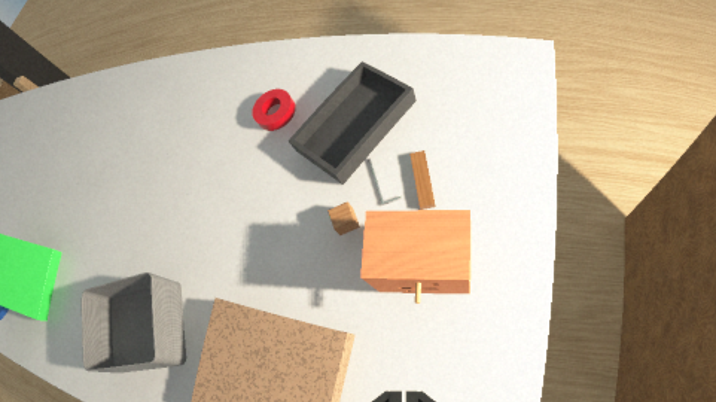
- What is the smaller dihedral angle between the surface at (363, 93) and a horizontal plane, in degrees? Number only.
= 1
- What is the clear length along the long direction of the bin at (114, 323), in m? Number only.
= 0.153
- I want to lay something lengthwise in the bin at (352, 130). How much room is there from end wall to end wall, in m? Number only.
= 0.146
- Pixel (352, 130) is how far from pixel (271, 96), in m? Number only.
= 0.149
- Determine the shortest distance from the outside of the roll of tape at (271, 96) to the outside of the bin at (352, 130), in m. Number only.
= 0.047
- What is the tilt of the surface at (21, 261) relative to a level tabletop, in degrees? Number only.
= 18
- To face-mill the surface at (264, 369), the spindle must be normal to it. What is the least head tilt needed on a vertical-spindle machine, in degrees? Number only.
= 0
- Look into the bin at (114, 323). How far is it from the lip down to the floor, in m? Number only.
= 0.066
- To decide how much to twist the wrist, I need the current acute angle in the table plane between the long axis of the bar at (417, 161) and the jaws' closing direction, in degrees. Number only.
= 81
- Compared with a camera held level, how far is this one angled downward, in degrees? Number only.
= 64
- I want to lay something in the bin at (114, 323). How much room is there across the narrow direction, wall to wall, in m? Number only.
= 0.120
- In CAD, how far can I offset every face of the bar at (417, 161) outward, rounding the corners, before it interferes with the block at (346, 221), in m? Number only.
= 0.080
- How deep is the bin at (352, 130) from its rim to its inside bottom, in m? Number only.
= 0.025
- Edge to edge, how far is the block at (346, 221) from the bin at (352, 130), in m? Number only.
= 0.038
